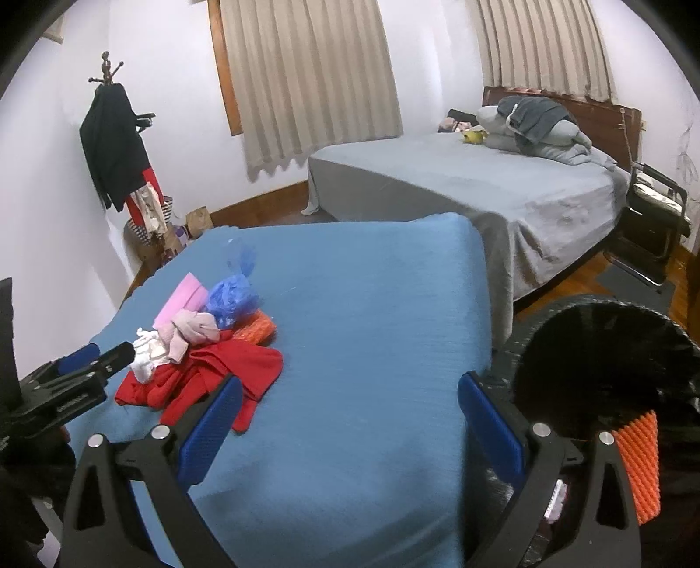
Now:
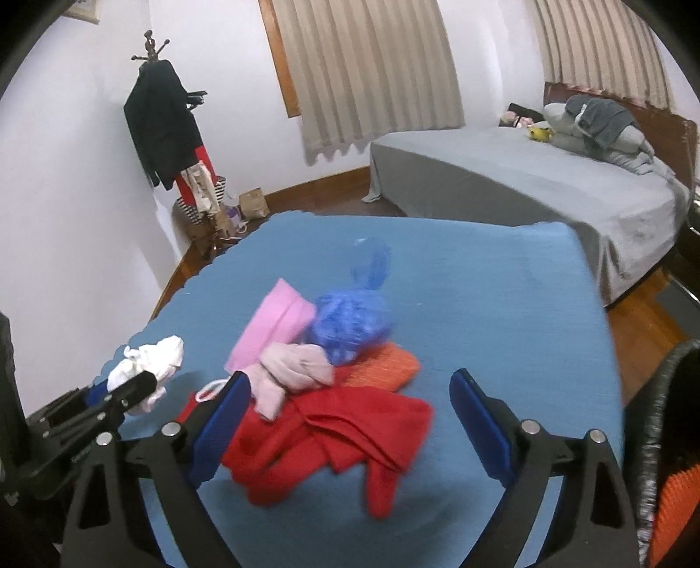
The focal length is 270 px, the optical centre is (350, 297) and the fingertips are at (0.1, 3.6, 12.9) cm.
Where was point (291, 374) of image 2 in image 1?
[193, 333]
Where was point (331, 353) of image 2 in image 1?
[218, 321]
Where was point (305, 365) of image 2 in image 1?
[202, 327]
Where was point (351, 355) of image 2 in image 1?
[229, 321]
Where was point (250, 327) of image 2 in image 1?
[167, 304]
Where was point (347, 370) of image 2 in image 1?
[230, 332]
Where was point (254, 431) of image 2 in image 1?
[165, 372]
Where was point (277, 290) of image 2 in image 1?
[187, 280]
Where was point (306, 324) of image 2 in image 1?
[204, 302]
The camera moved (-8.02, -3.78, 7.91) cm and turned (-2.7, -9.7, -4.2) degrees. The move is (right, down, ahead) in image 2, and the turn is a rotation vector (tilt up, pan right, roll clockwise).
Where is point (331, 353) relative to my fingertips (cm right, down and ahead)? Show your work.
Match in image 1: (218, 321)
Lens distortion: too large to triangulate
Depth ≈ 19.4 cm
Right of the camera = (x - centre x) · depth / focal length = (331 - 350) · 19.4 / 270 = -1.4 cm
Down from the camera = (y - centre y) · depth / focal length = (353 - 297) · 19.4 / 270 = 4.0 cm
Offset = (right, down, depth) - fingertips = (-1.4, 4.0, 19.4) - (0.1, 3.6, 12.9) = (-1.5, 0.4, 6.5) cm
If I closed now, would that point be between the fingertips? no
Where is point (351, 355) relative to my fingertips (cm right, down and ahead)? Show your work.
Match in image 1: (229, 321)
Lens distortion: too large to triangulate
Depth ≈ 19.3 cm
Right of the camera = (x - centre x) · depth / focal length = (351 - 350) · 19.3 / 270 = 0.1 cm
Down from the camera = (y - centre y) · depth / focal length = (355 - 297) · 19.3 / 270 = 4.1 cm
Offset = (right, down, depth) - fingertips = (0.1, 4.1, 19.3) - (0.1, 3.6, 12.9) = (0.0, 0.5, 6.4) cm
If I closed now, would that point be between the fingertips? no
